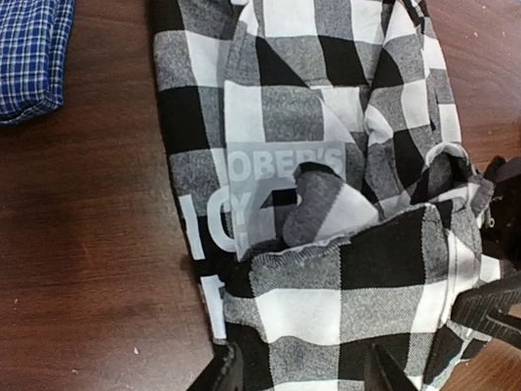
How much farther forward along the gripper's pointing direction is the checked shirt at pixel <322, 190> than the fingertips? It's 86 millimetres.
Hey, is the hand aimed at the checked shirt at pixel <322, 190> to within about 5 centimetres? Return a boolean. True
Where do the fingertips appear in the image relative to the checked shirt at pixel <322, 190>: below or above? The fingertips appear below the checked shirt at pixel <322, 190> in the image.
